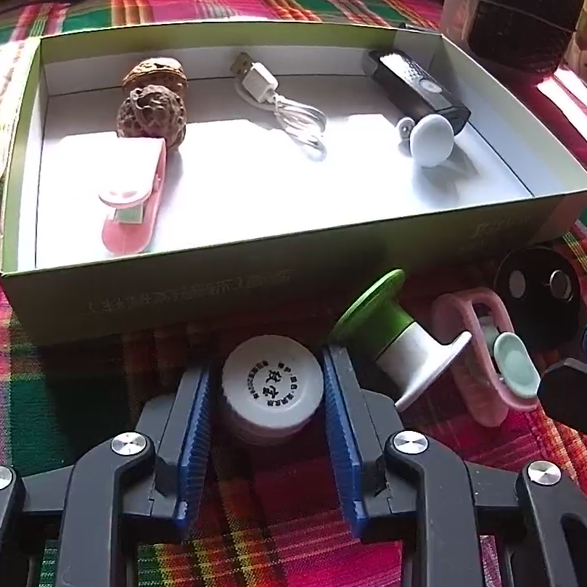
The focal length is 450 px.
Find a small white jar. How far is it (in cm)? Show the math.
Position in the image: (269, 390)
Endpoints: (272, 334), (272, 442)
Size in pixels = 442 - 334 = 108 px
True size: about 2.9 cm
Distance from the camera = focal length * true size / size in pixels = 450 * 2.9 / 108 = 12.1 cm
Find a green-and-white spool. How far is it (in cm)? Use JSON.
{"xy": [395, 331], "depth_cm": 12.2}
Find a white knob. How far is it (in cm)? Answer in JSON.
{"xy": [434, 139], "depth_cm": 19.9}
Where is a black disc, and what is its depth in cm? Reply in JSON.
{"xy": [540, 295], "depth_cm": 14.7}
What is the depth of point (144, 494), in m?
0.07
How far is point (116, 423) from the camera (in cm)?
11.6
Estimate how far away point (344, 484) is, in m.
0.08
